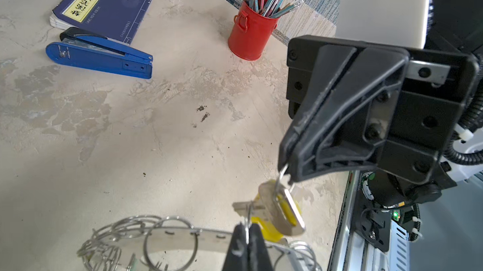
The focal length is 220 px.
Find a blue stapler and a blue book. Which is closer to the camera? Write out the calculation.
Blue stapler: at (83, 49), depth: about 36.3 cm
Blue book: at (103, 7), depth: about 46.1 cm
Compare the depths: 36.3 < 46.1
Closer to the camera: blue stapler
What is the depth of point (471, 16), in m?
0.153
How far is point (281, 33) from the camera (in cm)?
72.0
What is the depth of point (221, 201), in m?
0.337
